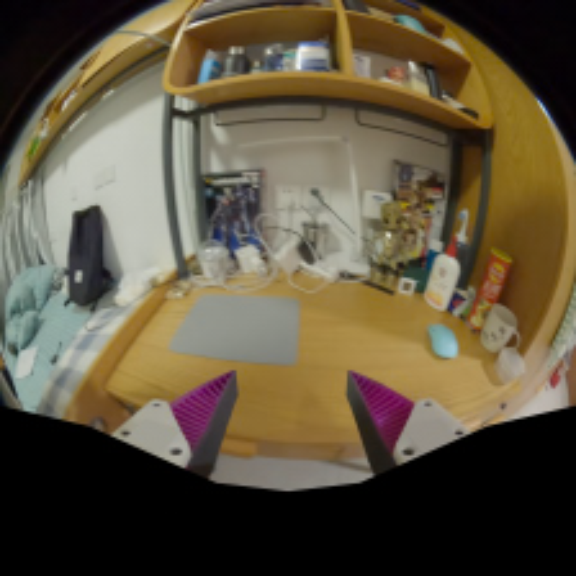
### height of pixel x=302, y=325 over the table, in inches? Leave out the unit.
0.0

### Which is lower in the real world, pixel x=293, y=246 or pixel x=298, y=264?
pixel x=298, y=264

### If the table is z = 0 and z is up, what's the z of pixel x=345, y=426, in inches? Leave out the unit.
0.0

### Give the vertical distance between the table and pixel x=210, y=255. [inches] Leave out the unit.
3.2

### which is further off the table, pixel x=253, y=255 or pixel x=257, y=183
pixel x=257, y=183

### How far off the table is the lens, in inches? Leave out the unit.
12.7

